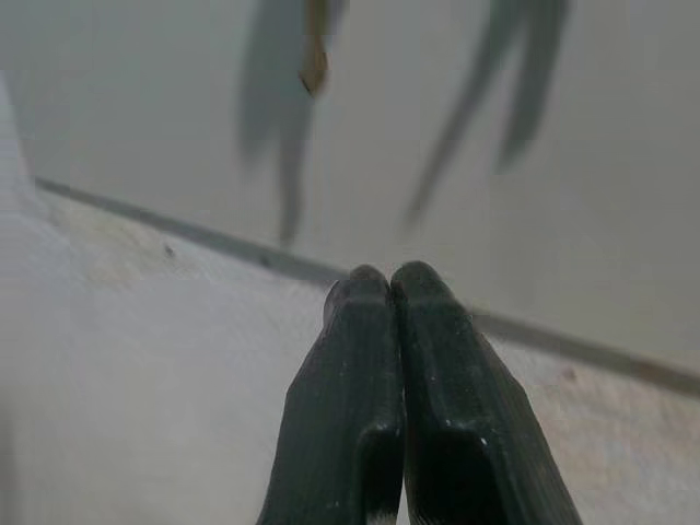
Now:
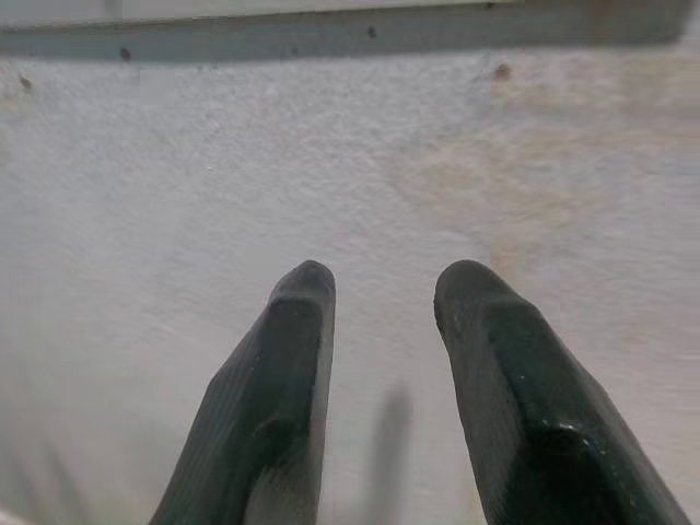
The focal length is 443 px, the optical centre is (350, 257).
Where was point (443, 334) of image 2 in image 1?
on the gripper
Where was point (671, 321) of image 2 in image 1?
out of view
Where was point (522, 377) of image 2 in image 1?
on the gripper
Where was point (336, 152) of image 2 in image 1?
hidden
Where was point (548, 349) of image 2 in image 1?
on the gripper
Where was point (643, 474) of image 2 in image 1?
on the gripper
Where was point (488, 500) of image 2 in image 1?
on the gripper
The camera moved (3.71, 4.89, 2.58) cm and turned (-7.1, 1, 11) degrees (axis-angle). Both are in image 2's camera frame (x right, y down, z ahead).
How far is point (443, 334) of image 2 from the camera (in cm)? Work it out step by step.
Match in image 1: it moves with the camera, so can't triangulate
Estimated depth ≈ 10.7 cm
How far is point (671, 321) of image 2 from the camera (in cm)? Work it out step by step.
Match in image 1: out of view, so can't triangulate
Estimated depth ≈ 11.4 cm
